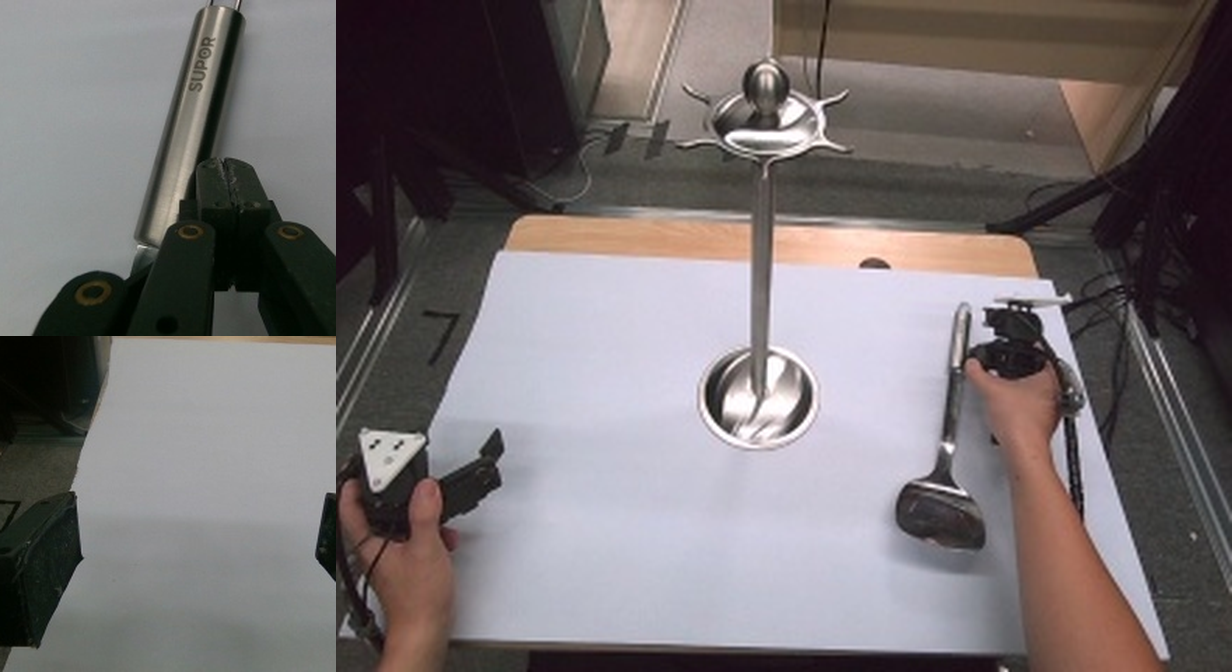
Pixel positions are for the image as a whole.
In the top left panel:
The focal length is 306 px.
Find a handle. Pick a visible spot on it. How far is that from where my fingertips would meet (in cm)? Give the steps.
Where the fingertips would meet: pixel (222, 185), depth: about 11.2 cm
Handle: pixel (195, 119), depth: about 11.2 cm
Forward = object depth - fingertip depth = 11.2 - 11.2 = 0.0 cm
Right of the fingertips: about -1.0 cm
Down from the fingertips: about -2.4 cm
Total distance = sqrt(forward^2 + right^2 + down^2) = sqrt(0.0^2 + (-1.0)^2 + (-2.4)^2) = 2.6 cm
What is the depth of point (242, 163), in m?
0.097
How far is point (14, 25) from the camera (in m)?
0.156
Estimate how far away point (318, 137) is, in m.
0.119
